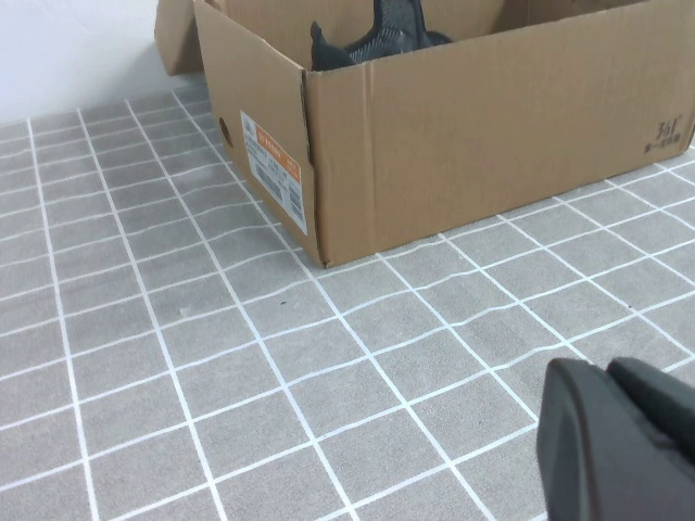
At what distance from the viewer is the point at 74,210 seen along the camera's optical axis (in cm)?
50.3

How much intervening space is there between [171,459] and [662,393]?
0.821 ft

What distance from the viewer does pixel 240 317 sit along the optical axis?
0.38 metres

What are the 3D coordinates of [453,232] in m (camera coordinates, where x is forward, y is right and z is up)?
(0.444, 0.074, 0.029)

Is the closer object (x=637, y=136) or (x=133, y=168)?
(x=637, y=136)

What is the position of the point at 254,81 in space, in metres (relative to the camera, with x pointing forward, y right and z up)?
(0.420, -0.057, 0.123)

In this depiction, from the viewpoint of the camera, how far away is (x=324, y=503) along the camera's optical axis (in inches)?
10.94

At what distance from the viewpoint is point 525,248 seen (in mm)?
424

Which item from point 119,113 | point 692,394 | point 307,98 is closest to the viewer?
point 692,394

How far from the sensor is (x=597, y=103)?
441mm

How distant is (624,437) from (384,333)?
28.2 cm

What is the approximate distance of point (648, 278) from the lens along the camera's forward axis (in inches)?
15.35

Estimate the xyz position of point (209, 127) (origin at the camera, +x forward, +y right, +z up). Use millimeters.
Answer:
(624, -127, 140)

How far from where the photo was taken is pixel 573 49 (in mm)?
403

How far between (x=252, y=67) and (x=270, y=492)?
0.859ft

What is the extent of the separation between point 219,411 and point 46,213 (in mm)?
267

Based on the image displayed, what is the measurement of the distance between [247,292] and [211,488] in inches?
5.57

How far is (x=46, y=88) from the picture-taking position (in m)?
0.67

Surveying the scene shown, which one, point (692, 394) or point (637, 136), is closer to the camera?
point (692, 394)

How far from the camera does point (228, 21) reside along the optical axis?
1.428 feet

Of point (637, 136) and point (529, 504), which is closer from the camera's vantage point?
point (529, 504)

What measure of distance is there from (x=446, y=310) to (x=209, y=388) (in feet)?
0.46

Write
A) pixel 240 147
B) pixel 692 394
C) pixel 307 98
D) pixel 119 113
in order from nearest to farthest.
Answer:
pixel 692 394, pixel 307 98, pixel 240 147, pixel 119 113
